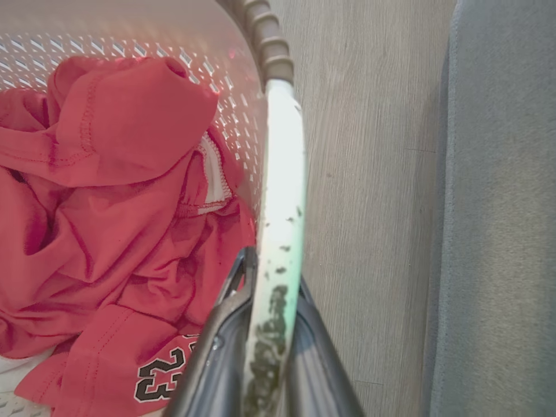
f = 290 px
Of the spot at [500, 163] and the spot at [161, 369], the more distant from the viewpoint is the spot at [500, 163].
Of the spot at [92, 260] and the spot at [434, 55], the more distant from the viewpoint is the spot at [434, 55].
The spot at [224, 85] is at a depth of 15.0 centimetres.
